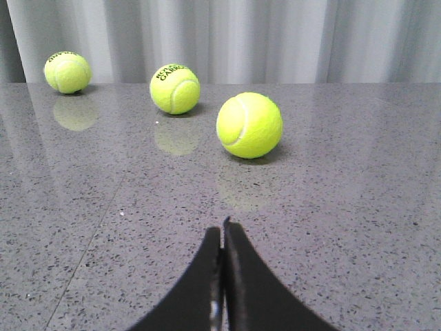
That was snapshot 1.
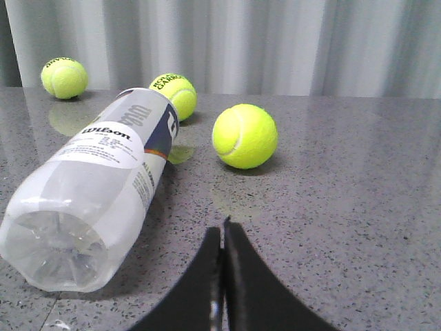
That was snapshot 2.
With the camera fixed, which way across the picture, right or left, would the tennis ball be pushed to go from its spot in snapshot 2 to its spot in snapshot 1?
left
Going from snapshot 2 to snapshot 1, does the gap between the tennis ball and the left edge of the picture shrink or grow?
shrink
